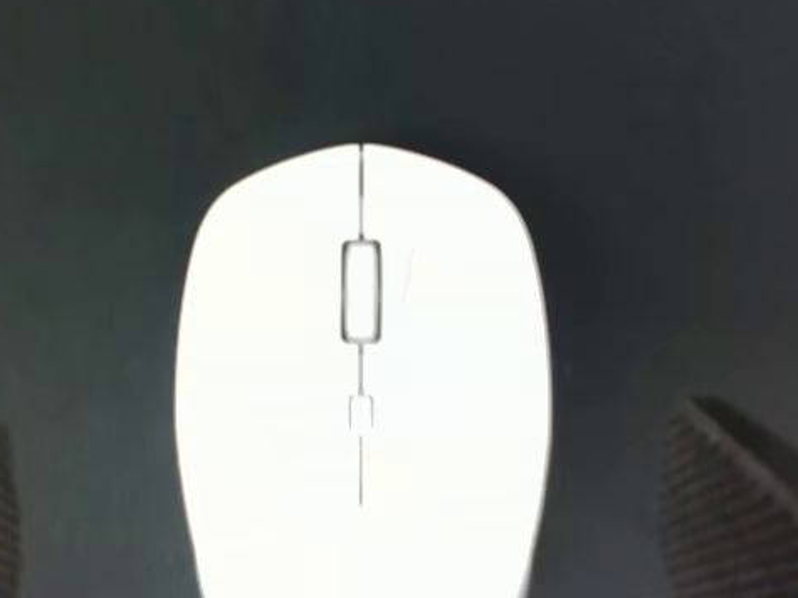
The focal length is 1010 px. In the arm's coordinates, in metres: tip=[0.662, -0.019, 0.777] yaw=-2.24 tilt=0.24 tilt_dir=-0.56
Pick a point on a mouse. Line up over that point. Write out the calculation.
Mouse: at (363, 365)
Where the gripper would land: (336, 363)
Offset right in the picture ≈ 0.004 m
Offset up in the picture ≈ 0.000 m
Picture right, in the arm's axes = (cos(yaw), sin(yaw)) = (cos(-2.24), sin(-2.24)) = (-0.620, -0.784)
Picture up, in the arm's axes = (-sin(yaw), cos(yaw)) = (0.784, -0.620)
Move = offset right × picture right + offset up × picture up = 0.004 × (-0.620, -0.784) + 0.000 × (0.784, -0.620) = (-0.002, -0.003) m
Goal = tip + move = (0.662, -0.019) + (-0.002, -0.003) = (0.660, -0.022) m
Length of the move = √((-0.002)² + (-0.003)²) = 0.004 m
Already lined up (within 0.02 m)? 0.004 < 0.02, so yes
